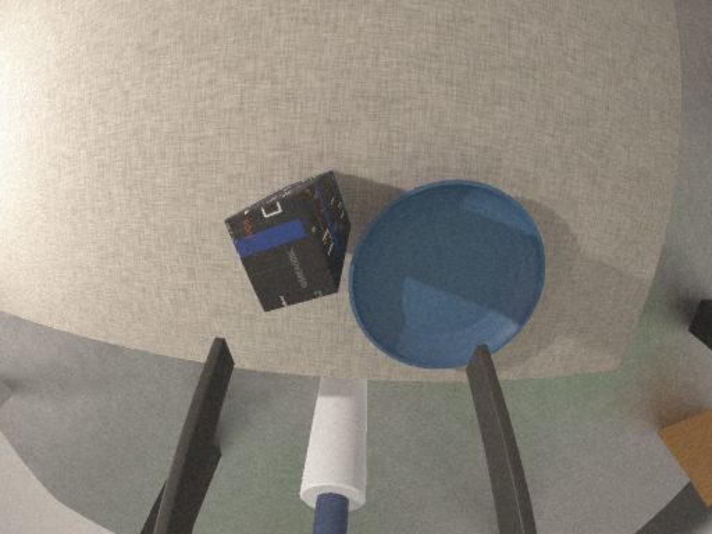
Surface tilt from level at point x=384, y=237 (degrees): 31
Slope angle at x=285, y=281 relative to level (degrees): 0
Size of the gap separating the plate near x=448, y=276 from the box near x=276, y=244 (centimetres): 0.8
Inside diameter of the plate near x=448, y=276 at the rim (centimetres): 15.4
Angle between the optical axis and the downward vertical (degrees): 21
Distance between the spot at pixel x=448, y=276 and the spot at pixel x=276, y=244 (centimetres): 16.8
